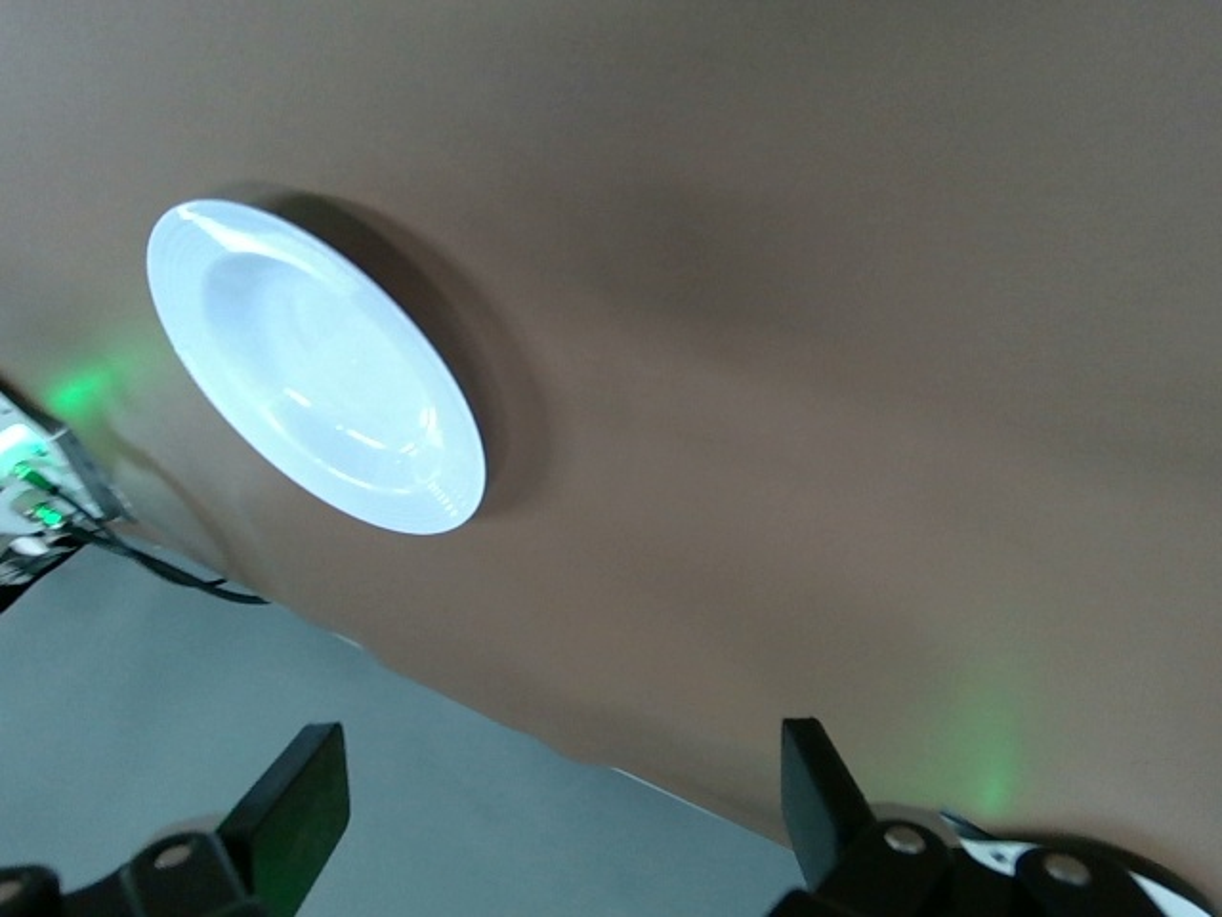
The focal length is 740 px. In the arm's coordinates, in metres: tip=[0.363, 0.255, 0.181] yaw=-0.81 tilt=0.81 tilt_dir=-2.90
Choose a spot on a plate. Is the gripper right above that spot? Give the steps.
Plate: pixel (308, 375)
Going straight down, the gripper lands at: (802, 312)
Offset right in the image ≈ -0.281 m
Offset up in the image ≈ -0.123 m
Image right, in the arm's axes = (cos(yaw), sin(yaw)) = (cos(-0.81), sin(-0.81)) = (0.689, -0.724)
Image up, in the arm's axes = (-sin(yaw), cos(yaw)) = (0.724, 0.689)
Move = offset right × image right + offset up × image up = -0.281 × (0.689, -0.724) + (-0.123) × (0.724, 0.689) = (-0.283, 0.119) m
Target = tip + move = (0.363, 0.255) + (-0.283, 0.119) = (0.080, 0.374) m
Distance to move = √((-0.283)² + 0.119²) = 0.307 m
Lined up (within 0.02 m)? 0.307 ≥ 0.02, so no
